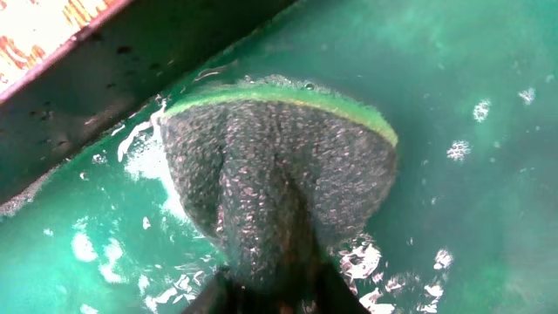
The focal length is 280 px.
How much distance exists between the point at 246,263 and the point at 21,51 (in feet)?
0.292

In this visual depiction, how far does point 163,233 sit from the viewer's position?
95 mm

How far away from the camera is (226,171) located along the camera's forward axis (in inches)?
3.03

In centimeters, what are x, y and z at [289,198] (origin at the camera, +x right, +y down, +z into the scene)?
(0.3, 1.1, 7.7)

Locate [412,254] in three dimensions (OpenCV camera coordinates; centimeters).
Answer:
(4.5, 3.3, 9.6)

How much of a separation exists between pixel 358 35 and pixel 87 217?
0.338 ft

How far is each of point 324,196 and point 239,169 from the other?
1.03 inches

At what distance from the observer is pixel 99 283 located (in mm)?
100

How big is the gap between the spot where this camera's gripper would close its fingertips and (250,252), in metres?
0.023

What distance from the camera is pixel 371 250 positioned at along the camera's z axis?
0.315 ft

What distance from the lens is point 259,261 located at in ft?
0.245

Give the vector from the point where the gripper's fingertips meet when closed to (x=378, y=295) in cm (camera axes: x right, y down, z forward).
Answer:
(3.6, 1.5, 0.5)

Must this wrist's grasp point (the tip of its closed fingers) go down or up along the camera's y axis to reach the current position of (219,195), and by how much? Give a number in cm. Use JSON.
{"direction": "up", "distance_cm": 2.3}

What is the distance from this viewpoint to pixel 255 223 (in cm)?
7.5

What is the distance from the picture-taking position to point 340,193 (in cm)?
8.3

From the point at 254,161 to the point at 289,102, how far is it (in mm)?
18

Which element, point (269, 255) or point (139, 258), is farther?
point (139, 258)

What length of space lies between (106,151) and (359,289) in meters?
0.096

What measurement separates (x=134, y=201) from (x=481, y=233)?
11.6 centimetres

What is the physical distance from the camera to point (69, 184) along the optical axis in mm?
91

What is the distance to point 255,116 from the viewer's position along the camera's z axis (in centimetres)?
7.6

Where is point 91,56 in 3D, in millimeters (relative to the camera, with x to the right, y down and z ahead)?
(-35, -19, 52)

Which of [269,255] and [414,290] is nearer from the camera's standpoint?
[269,255]

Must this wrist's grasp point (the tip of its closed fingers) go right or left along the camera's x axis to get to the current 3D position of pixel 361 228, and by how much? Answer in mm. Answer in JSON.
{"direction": "right", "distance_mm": 27}
